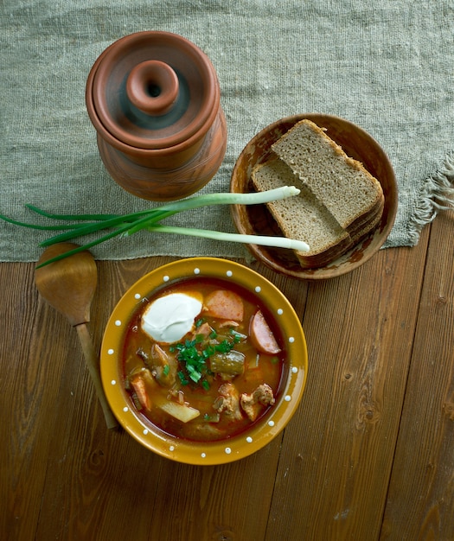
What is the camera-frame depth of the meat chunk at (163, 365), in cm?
63.2
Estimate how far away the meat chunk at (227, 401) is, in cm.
62.7
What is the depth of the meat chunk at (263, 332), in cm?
63.4
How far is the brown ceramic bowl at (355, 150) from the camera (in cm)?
64.4
